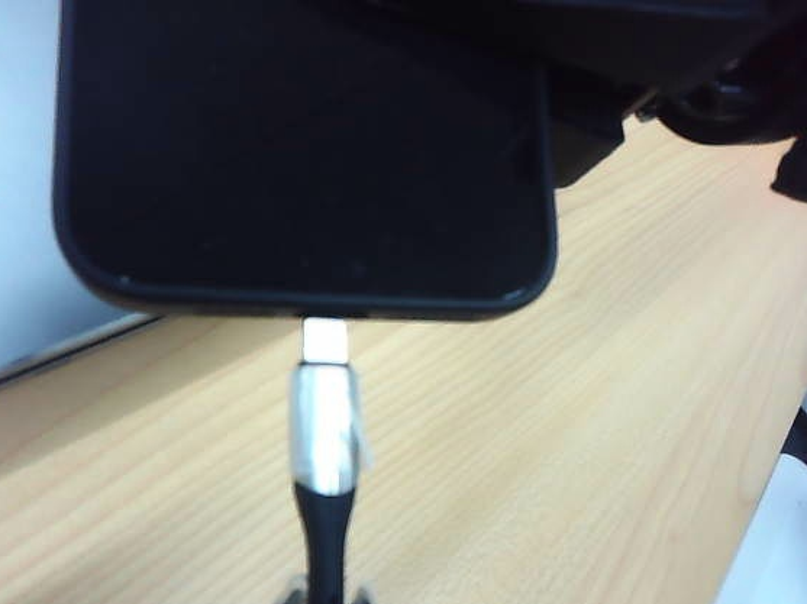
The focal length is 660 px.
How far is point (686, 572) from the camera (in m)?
0.269
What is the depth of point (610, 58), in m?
0.115
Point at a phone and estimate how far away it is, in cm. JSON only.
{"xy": [306, 158], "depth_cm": 10.0}
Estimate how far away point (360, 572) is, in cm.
19.1
